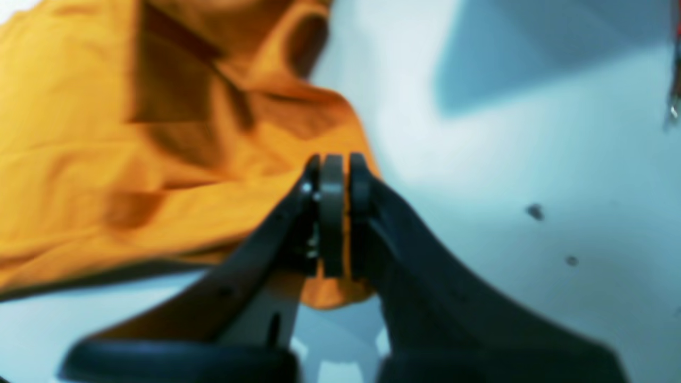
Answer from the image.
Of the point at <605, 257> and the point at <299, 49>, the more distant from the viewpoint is the point at <299, 49>.
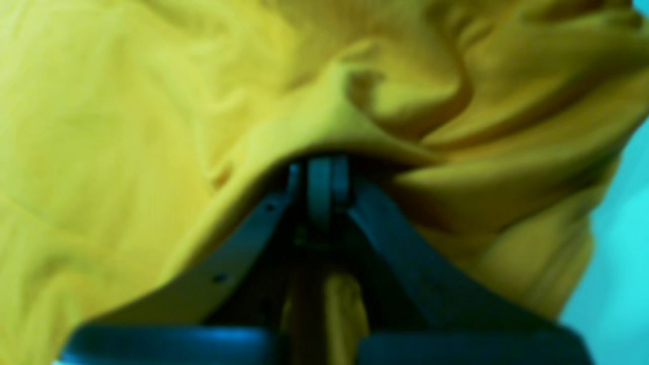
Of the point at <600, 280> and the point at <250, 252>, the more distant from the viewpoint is the point at <600, 280>.
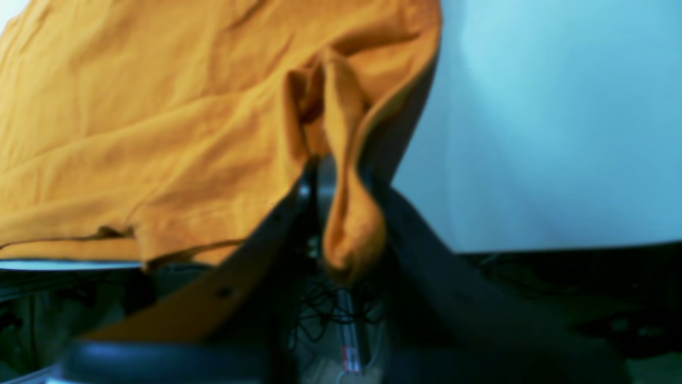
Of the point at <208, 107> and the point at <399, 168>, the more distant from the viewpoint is the point at <208, 107>.
